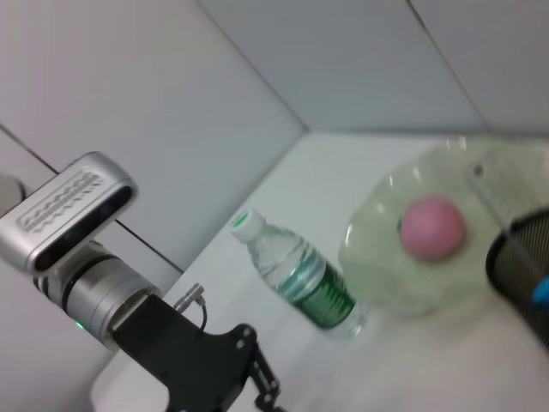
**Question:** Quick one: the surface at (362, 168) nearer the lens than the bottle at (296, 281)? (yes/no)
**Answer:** no

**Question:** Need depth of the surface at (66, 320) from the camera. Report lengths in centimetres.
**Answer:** 86.3

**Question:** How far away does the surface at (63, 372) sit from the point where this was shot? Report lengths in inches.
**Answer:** 34.6

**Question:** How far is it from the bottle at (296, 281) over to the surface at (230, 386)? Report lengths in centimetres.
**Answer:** 14.4

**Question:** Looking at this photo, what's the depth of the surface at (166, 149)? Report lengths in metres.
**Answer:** 0.885

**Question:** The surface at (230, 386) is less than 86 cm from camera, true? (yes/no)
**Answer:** yes

